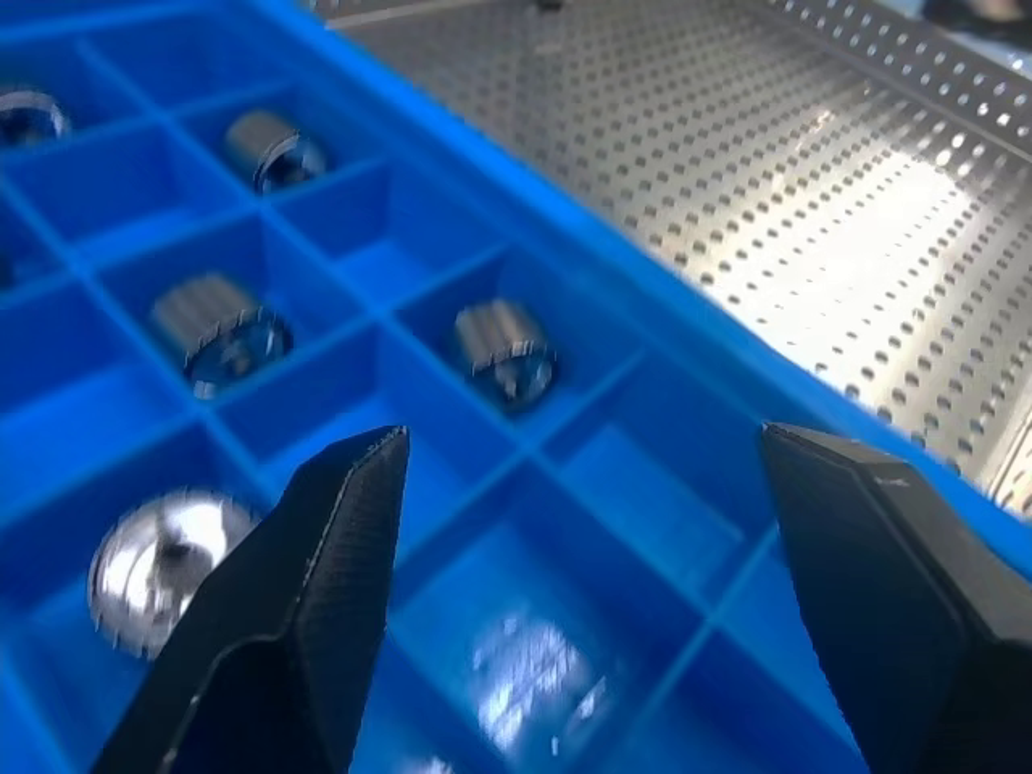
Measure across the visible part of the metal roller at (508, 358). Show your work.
True size ≈ 3.3 cm
Edge pixels: (480, 305), (533, 404)
Apparent size = √((533 − 480)² + (404 − 305)²) = 112 px
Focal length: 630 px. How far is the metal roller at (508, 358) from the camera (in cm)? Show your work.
Distance = focal length × true size ÷ apparent size = 630 × 3.3 ÷ 112 = 18.6 cm
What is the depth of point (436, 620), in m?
0.152
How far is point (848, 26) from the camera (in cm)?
47.3
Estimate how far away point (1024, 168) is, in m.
0.419
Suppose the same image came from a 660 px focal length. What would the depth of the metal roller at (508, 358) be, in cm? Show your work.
Distance = focal length × true size ÷ apparent size = 660 × 3.3 ÷ 112 = 19.4 cm
